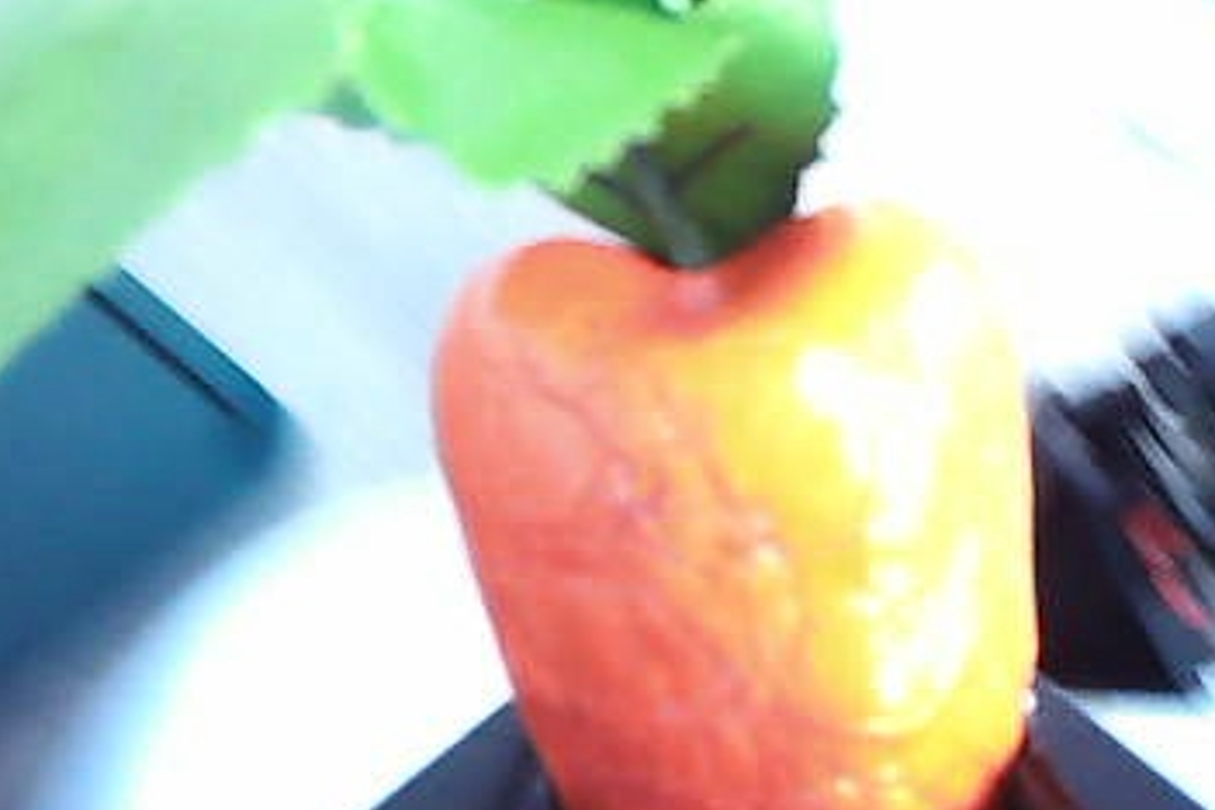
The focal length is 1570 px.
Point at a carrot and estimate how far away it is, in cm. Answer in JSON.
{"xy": [759, 631], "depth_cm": 9.2}
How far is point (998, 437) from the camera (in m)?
0.10
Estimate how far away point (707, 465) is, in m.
0.09
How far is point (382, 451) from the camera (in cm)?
47.3
